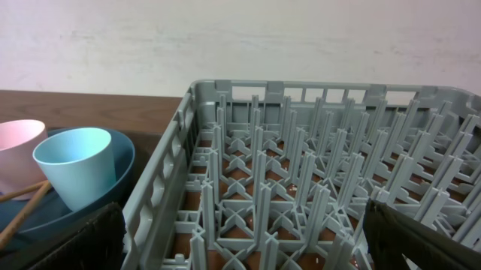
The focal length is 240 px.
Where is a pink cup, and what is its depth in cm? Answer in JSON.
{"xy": [22, 132], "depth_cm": 30.9}
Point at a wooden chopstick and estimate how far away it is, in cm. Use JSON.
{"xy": [17, 218], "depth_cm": 22.2}
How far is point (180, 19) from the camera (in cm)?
52.1
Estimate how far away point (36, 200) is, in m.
0.251
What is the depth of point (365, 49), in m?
0.522
